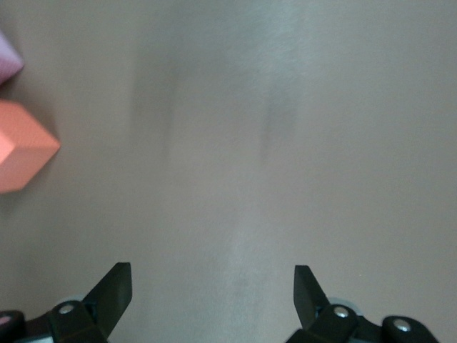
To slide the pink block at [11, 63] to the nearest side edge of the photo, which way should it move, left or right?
left
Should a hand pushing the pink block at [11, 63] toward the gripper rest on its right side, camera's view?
no
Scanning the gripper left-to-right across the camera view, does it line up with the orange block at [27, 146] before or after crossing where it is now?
before
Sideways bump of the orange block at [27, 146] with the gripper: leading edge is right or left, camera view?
left
